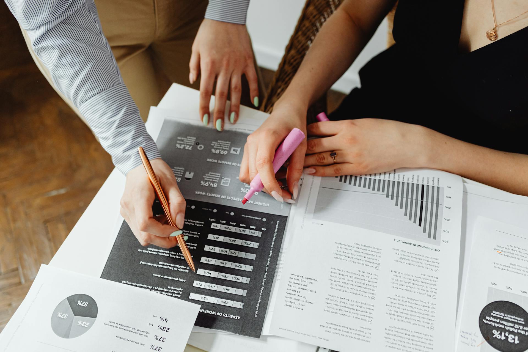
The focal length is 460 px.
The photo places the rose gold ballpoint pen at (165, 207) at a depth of 52.3cm.
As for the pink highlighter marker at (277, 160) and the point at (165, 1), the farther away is the point at (165, 1).
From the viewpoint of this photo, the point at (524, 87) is 54.4cm away.
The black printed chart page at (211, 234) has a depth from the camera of 53.2cm.
